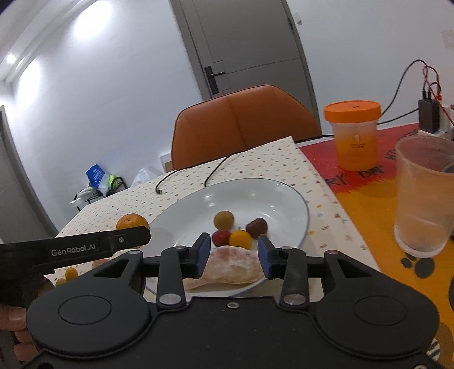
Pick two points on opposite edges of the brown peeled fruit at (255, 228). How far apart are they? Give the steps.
Real size: about 2.3 cm
Edge pixels: (249, 233), (266, 222)
Size in the image = sqrt((266 - 249)^2 + (233 - 222)^2) = 20 px
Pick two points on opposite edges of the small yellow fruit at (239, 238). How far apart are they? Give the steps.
Real size: about 2.4 cm
Edge pixels: (230, 236), (252, 241)
Size in the image = sqrt((252 - 230)^2 + (241 - 236)^2) = 23 px
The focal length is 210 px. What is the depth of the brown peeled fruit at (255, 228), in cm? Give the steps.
Distance = focal length * real size / size in the image = 210 * 2.3 / 20 = 24.1 cm
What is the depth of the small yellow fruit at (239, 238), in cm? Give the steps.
Distance = focal length * real size / size in the image = 210 * 2.4 / 23 = 21.9 cm
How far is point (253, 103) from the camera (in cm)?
66.3
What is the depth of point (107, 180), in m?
1.766
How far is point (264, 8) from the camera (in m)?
1.212
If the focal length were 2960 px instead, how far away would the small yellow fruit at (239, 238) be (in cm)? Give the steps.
Distance = focal length * real size / size in the image = 2960 * 2.4 / 23 = 308.9 cm
